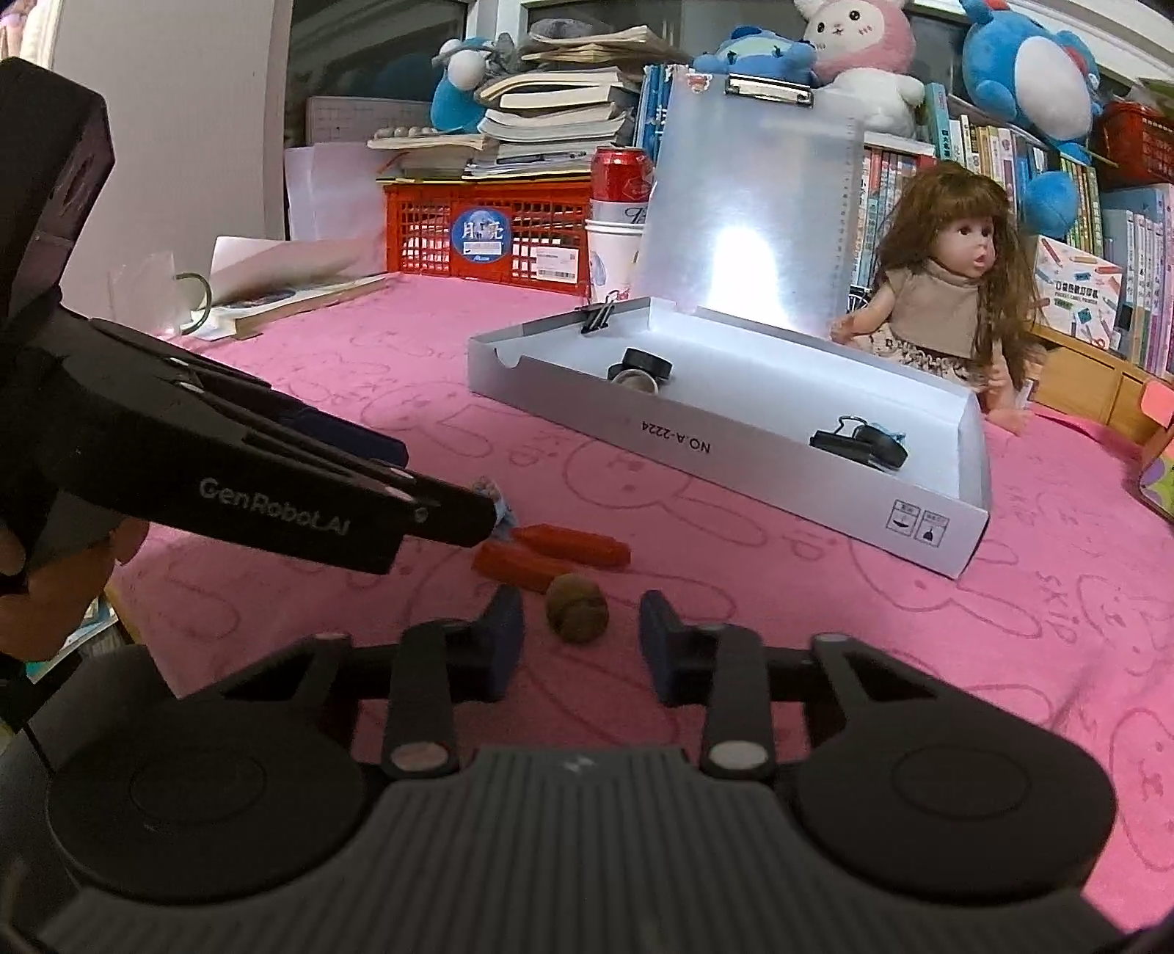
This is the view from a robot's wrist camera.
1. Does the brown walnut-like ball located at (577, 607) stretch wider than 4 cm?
No.
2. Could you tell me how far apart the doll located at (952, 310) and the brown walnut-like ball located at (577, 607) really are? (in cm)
46.4 cm.
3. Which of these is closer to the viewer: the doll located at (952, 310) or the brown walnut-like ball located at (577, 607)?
The brown walnut-like ball.
